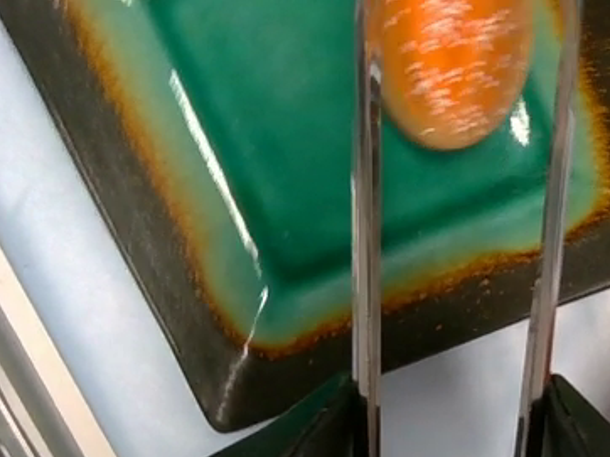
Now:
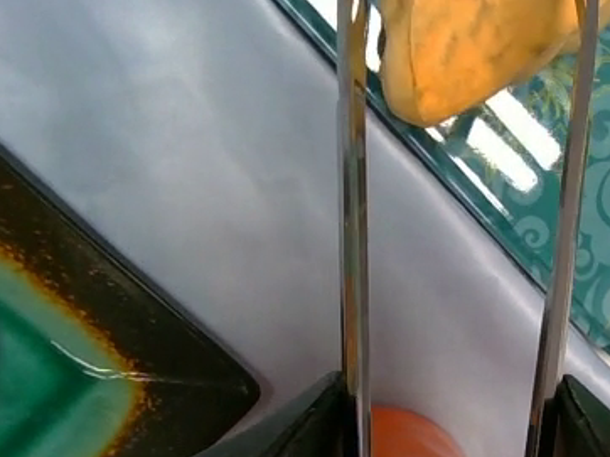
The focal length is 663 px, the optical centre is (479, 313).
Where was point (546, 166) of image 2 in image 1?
out of view
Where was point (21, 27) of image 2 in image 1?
out of view
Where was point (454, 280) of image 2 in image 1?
out of view
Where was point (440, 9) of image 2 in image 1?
out of view
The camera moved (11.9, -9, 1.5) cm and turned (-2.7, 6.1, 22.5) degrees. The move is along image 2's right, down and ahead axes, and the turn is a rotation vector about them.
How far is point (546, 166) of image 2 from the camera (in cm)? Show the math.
In image 1: out of view, so can't triangulate
Estimated depth ≈ 25.0 cm
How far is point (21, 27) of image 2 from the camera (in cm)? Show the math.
In image 1: out of view, so can't triangulate
Estimated depth ≈ 20.9 cm
